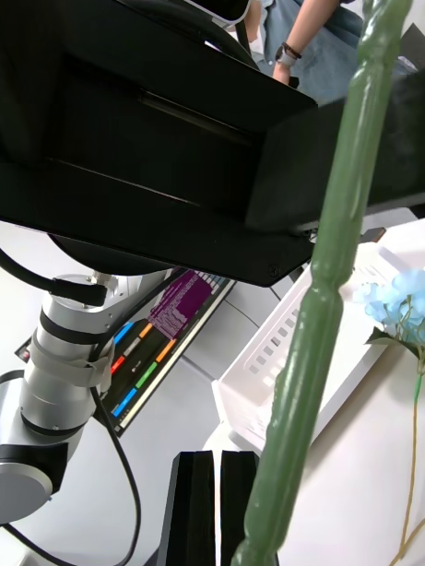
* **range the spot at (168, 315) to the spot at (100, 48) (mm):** 1970
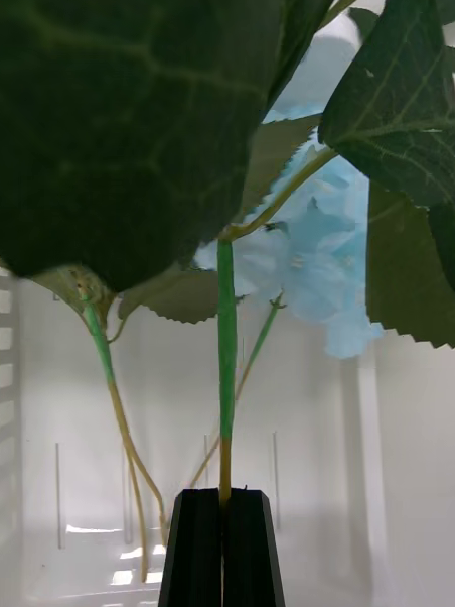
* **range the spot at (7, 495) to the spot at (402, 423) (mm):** 292
